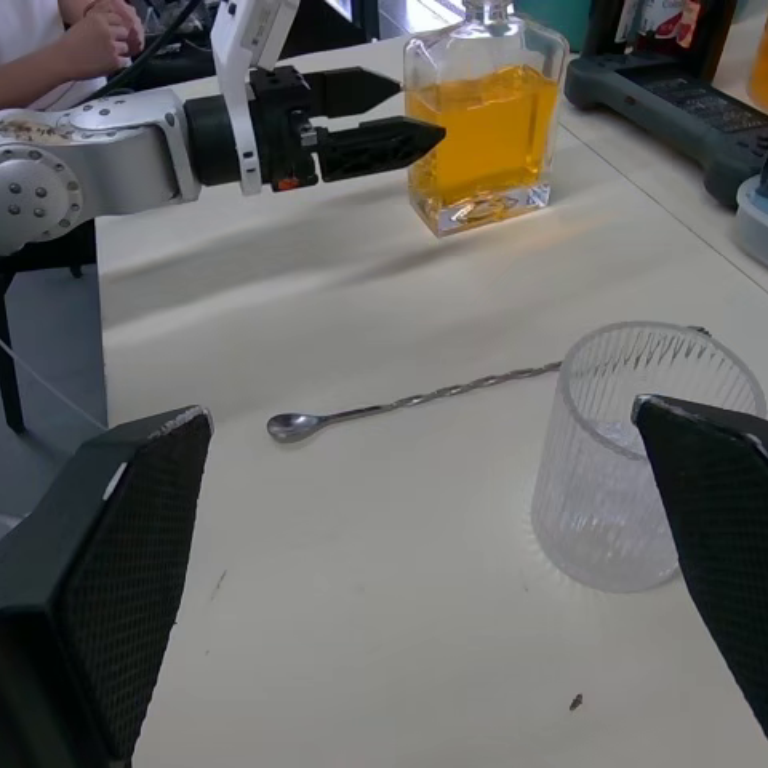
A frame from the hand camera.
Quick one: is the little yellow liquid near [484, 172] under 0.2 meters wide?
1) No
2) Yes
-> 2
